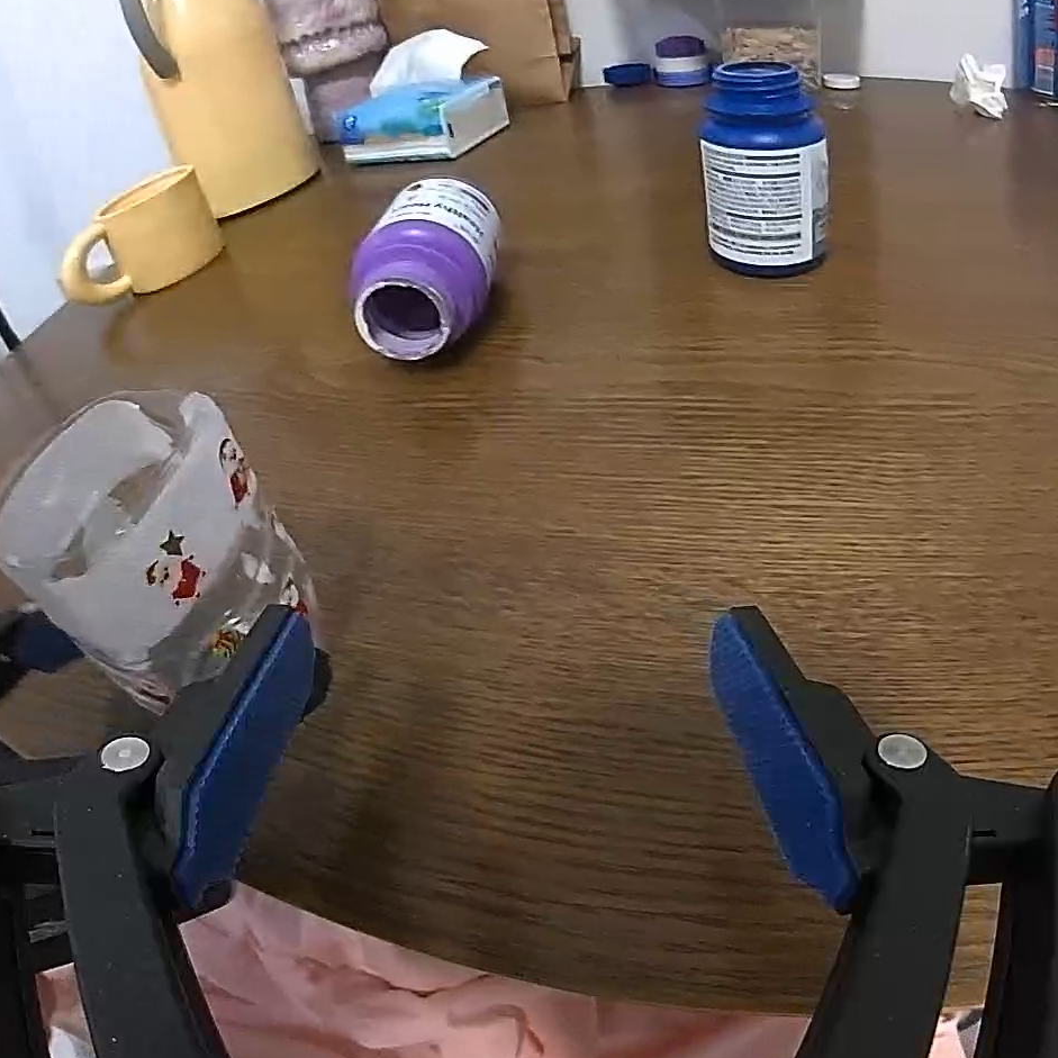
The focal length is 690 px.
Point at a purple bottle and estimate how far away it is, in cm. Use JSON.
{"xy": [426, 283], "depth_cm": 27.9}
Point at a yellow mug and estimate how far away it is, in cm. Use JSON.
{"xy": [151, 238], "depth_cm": 47.7}
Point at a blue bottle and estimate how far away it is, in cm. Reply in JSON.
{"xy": [763, 177], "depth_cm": 28.3}
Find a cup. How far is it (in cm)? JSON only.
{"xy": [151, 548], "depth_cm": 12.8}
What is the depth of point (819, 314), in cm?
28.6
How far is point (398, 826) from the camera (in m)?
0.154
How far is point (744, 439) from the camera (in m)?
0.237
